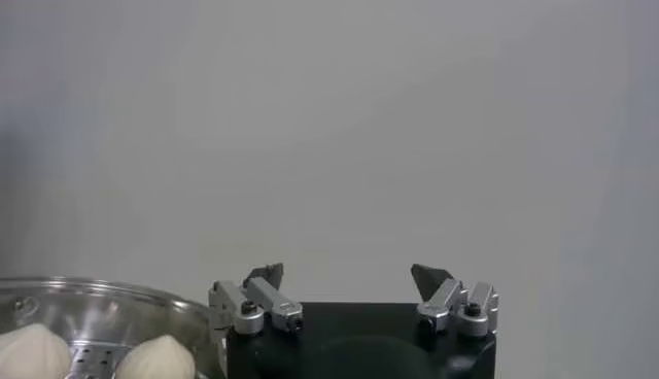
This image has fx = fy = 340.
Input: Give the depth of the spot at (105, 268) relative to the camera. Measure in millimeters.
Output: Maybe 768mm.
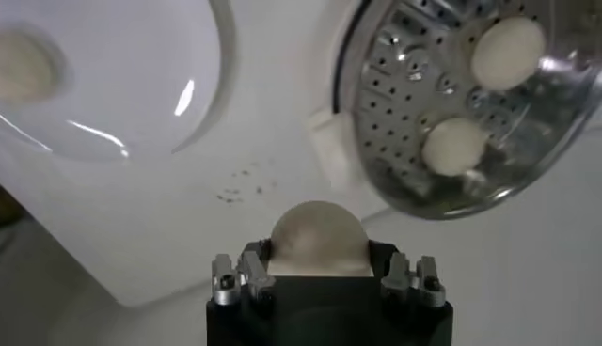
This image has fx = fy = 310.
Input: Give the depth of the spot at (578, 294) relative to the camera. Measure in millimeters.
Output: Maybe 423mm.
